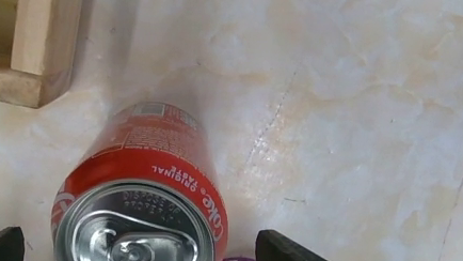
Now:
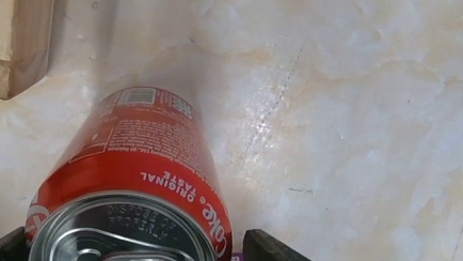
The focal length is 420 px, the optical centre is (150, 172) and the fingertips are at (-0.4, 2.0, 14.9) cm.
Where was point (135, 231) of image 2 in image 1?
[146, 214]
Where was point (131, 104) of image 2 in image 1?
[144, 115]
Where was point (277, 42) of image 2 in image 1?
[273, 66]
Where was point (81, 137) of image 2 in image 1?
[102, 140]
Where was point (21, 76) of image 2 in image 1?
[50, 89]
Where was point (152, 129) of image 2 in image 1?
[161, 134]
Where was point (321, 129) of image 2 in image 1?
[313, 145]
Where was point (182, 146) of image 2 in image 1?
[187, 148]
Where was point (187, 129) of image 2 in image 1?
[192, 137]
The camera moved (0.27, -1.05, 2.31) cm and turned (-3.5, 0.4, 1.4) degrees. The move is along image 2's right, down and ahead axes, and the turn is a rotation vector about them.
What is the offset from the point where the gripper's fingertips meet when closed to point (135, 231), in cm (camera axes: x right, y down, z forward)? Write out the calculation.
Same point in image 1: (146, 214)
Lens distortion: small
Without the rotation = (146, 214) rotated by (3.5, -0.4, -1.4) degrees = (144, 188)
Parallax in y = 188 - 231 = -43 px
Pixels from centre = 188 - 172 = 16 px
Depth = (focal length × move down - pixels from centre × move ahead) / parallax = (420 × (-1.05) - 16 × 2.31) / (-43) = (-441 - 36.96) / (-43) = -477.96 / (-43) = 11.1 cm
Right of the camera = (x - centre x) × depth / focal length = (135 - 150) × 11.1 / 420 = -0.4 cm
Down from the camera = (y - centre y) × depth / focal length = (231 - 172) × 11.1 / 420 = 1.6 cm
From the fingertips = (right, down, depth) - fingertips = (-0.4, 1.6, 11.1) - (-0.4, 2.0, 14.9) = (0.0, -0.4, -3.8) cm
Is that point where the fingertips would close? no
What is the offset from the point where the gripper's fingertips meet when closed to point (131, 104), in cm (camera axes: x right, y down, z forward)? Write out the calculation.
Same point in image 1: (144, 115)
Lens distortion: small
Without the rotation = (144, 115) rotated by (3.5, -0.4, -1.4) degrees = (139, 89)
Parallax in y = 89 - 104 = -15 px
Pixels from centre = 89 - 172 = -83 px
Depth = (focal length × move down - pixels from centre × move ahead) / parallax = (420 × (-1.05) - (-83) × 2.31) / (-15) = (-441 - (-191.73)) / (-15) = -249.27 / (-15) = 16.6 cm
Right of the camera = (x - centre x) × depth / focal length = (131 - 150) × 16.6 / 420 = -0.8 cm
Down from the camera = (y - centre y) × depth / focal length = (104 - 172) × 16.6 / 420 = -2.7 cm
From the fingertips = (right, down, depth) - fingertips = (-0.8, -2.7, 16.6) - (-0.4, 2.0, 14.9) = (-0.4, -4.7, 1.7) cm
Is that point where the fingertips would close? no
